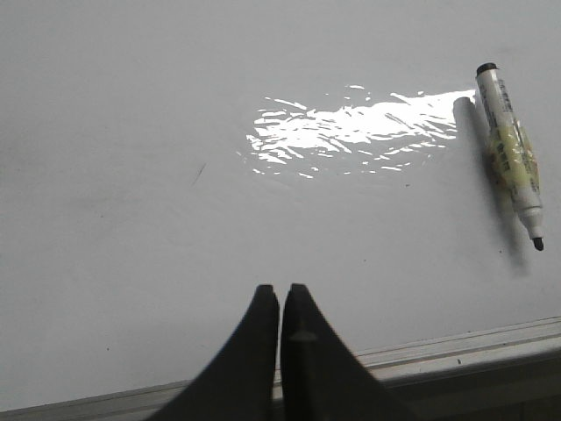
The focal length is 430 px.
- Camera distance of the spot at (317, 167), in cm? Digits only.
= 29.9
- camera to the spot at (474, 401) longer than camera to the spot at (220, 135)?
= no
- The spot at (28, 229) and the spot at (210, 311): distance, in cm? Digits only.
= 12.6
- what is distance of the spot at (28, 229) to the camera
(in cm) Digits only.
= 27.3
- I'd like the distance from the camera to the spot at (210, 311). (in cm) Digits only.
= 26.5
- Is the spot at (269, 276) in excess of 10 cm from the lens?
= yes
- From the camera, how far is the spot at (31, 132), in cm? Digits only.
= 29.7
